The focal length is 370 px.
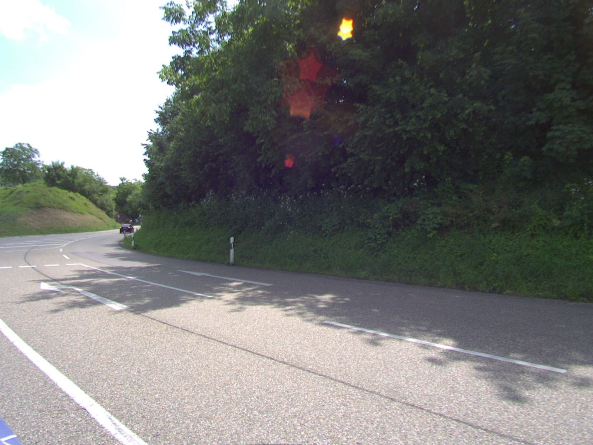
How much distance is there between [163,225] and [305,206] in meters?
14.3

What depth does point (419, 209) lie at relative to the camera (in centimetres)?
1191

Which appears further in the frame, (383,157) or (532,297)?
(383,157)

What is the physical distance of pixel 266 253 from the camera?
47.7 feet

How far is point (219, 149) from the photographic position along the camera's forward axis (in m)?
20.7

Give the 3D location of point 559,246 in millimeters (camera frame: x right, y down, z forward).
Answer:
(6077, 534, 9018)

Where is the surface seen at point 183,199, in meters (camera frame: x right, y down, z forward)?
(-8.11, -1.60, 26.08)

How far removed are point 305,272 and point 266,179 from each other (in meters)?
7.89

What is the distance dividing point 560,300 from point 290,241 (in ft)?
29.0

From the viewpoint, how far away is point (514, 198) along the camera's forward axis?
1051 cm

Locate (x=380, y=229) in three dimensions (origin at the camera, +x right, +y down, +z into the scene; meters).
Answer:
(2.65, 0.23, 11.95)

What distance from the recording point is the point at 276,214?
635 inches

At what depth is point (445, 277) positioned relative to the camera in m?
9.60

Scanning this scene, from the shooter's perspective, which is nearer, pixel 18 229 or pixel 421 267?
pixel 421 267

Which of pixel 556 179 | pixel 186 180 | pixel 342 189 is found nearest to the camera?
pixel 556 179

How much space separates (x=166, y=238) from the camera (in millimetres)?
22954

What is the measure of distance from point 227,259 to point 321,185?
17.1ft

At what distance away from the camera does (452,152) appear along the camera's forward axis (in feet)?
42.5

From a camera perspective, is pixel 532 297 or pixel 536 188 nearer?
pixel 532 297

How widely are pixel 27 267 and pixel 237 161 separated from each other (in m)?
10.5

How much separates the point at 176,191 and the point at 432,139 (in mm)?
18133

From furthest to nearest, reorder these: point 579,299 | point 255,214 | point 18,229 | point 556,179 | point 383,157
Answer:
point 18,229
point 255,214
point 383,157
point 556,179
point 579,299

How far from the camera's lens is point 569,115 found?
10.1 meters
